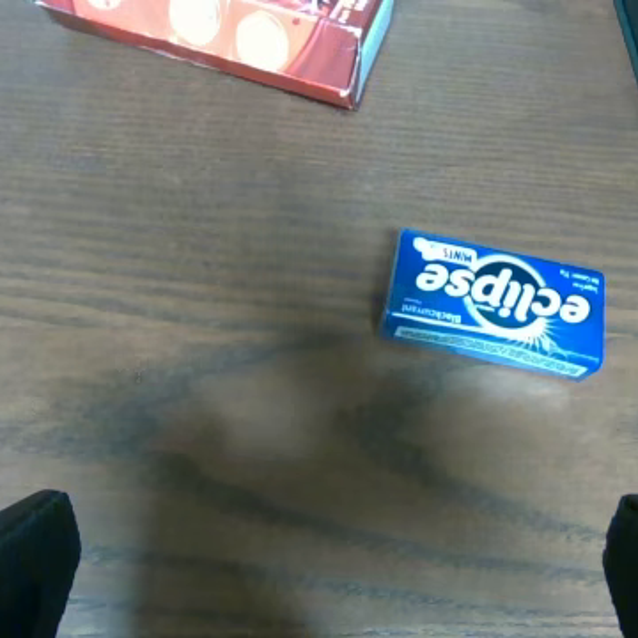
**Is there more horizontal room between the blue mint box near (500,307) and the left edge of the photo than between it and the right edge?
[A] yes [B] no**
A

**With col = 1 - int(2 * x / width), which index would the blue mint box near (500,307) get, column 1 or column 0?
[A] column 1 [B] column 0**
B

